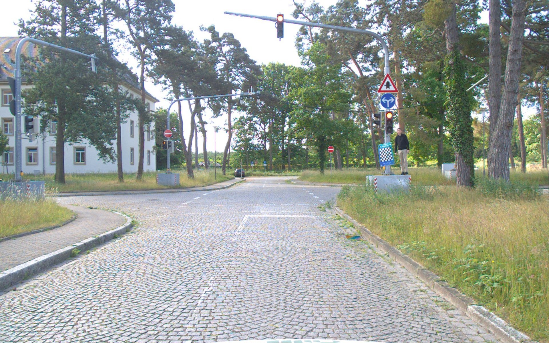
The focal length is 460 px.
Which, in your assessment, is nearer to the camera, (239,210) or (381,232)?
(381,232)

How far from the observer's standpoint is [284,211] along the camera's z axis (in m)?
16.3

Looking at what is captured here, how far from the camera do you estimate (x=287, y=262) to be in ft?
24.3

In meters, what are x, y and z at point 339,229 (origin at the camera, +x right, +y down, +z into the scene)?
(1.56, 1.51, 11.93)

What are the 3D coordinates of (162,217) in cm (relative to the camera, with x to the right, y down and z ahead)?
(-388, 156, 1539)

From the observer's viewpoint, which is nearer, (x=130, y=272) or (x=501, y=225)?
(x=501, y=225)

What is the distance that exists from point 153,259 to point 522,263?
5.66 metres

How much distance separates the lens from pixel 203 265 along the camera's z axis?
7.19m

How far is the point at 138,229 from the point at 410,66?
658 inches

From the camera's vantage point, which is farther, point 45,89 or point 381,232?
point 45,89

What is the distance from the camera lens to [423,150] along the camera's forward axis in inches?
1857

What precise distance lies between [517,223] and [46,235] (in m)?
9.56

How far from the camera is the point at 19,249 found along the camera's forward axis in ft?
28.0

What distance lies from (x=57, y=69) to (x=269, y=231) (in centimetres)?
2565

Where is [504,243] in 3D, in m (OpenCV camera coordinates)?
(2.98, 0.94, 6.12)

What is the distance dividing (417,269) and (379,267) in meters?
0.64

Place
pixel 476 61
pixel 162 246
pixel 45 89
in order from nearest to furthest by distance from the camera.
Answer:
pixel 162 246 → pixel 476 61 → pixel 45 89

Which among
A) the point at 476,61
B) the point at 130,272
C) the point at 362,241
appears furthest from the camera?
the point at 476,61

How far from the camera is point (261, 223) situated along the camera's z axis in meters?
12.5

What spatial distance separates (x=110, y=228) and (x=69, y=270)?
4417 millimetres

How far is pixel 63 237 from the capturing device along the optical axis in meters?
10.1

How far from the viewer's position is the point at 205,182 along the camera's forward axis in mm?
41527

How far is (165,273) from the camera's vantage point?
681cm
